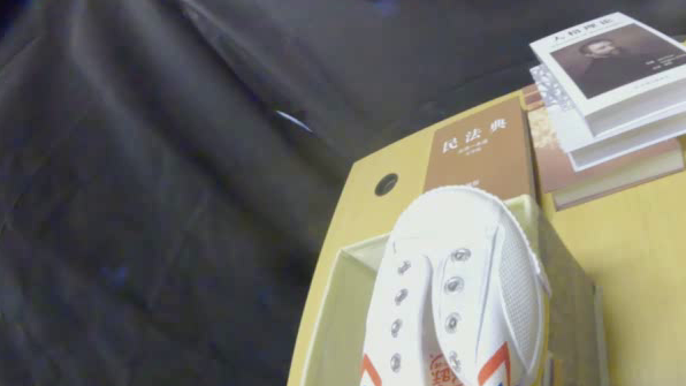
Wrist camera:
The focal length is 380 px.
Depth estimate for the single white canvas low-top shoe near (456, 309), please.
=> roughly 138 millimetres
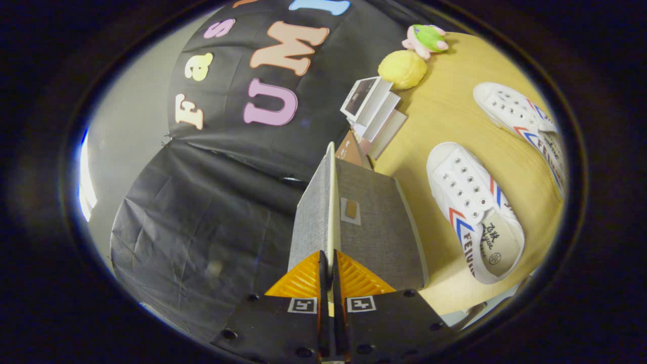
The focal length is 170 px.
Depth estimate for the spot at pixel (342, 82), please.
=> roughly 663 millimetres
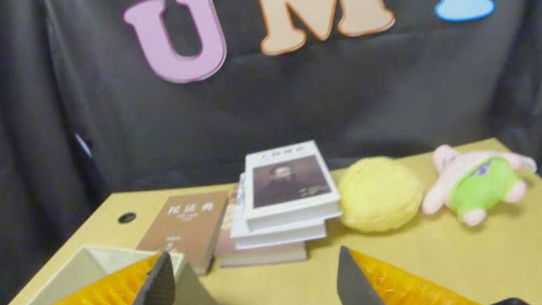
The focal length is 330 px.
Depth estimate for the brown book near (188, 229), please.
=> roughly 664 millimetres
